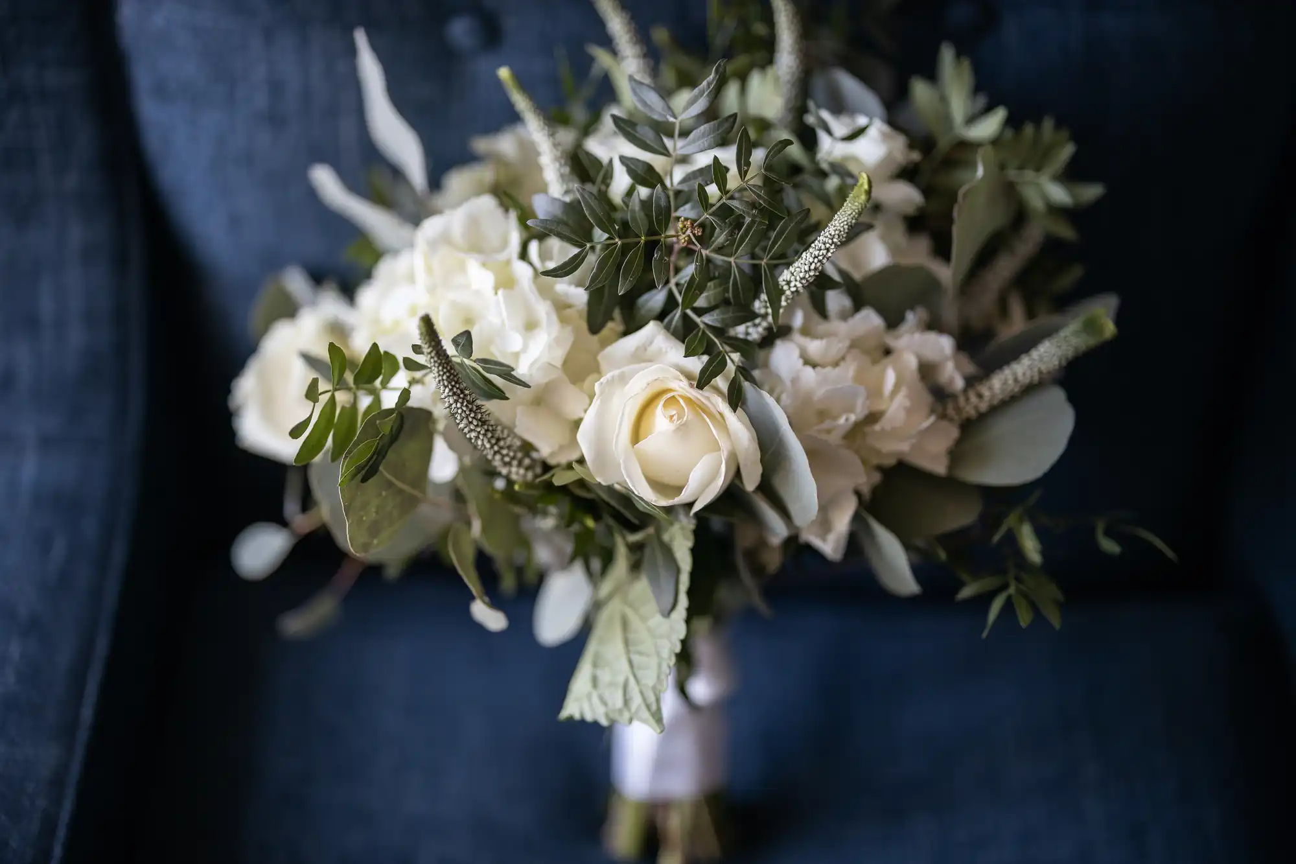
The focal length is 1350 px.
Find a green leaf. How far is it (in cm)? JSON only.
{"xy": [626, 650], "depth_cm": 43.2}
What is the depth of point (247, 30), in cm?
56.5
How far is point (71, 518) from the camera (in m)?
0.570
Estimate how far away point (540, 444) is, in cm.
40.8
